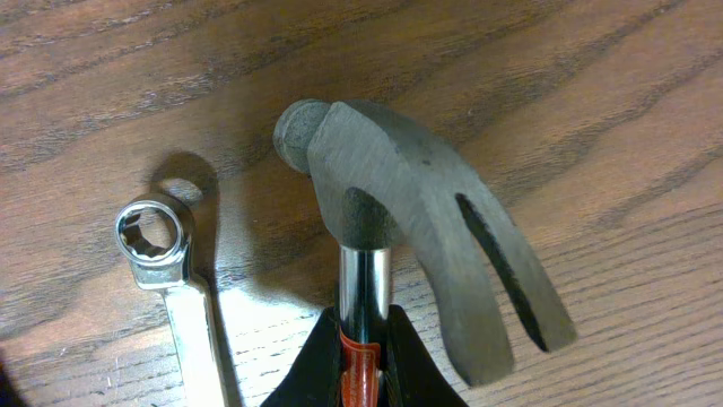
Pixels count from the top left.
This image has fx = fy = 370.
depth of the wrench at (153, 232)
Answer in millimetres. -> around 94 mm
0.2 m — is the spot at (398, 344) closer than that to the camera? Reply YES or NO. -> YES
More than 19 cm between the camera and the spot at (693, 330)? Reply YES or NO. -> NO
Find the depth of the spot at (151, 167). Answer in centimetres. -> around 8.9 cm
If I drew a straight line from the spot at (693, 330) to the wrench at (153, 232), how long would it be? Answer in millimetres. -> around 162 mm
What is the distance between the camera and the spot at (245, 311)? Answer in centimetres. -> around 10.2 cm
